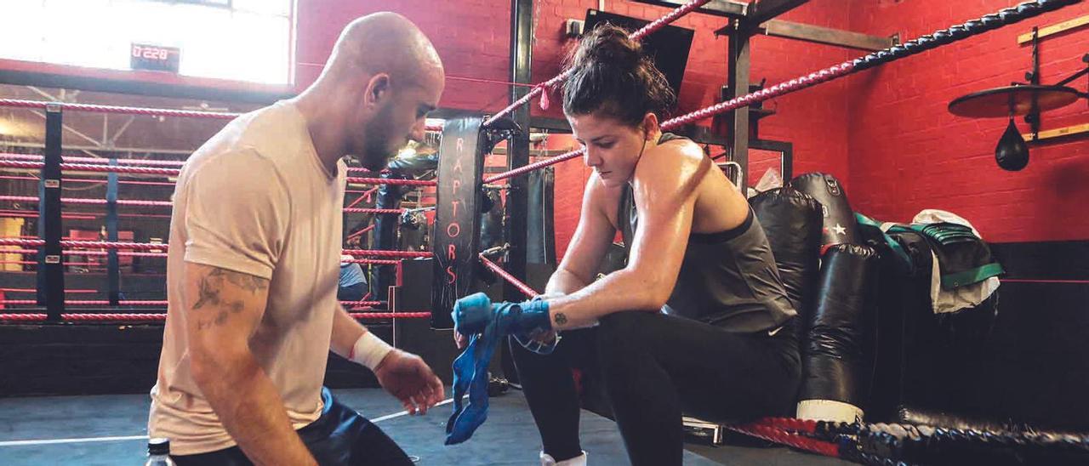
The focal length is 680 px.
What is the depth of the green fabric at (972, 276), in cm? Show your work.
Endpoints: (941, 283), (1003, 269)
Physical size ≈ 27.7 cm
Size in the image = √((1003 − 941)² + (283 − 269)²) = 64 px
Distance from the camera = focal length × physical size / size in the image = 680 × 27.7 / 64 = 294.3 cm
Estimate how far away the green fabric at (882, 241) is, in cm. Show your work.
Endpoints: (858, 212), (911, 274)
Physical size ≈ 36.1 cm
Size in the image = √((911 − 858)² + (274 − 212)²) = 82 px
Distance from the camera = focal length × physical size / size in the image = 680 × 36.1 / 82 = 299.4 cm
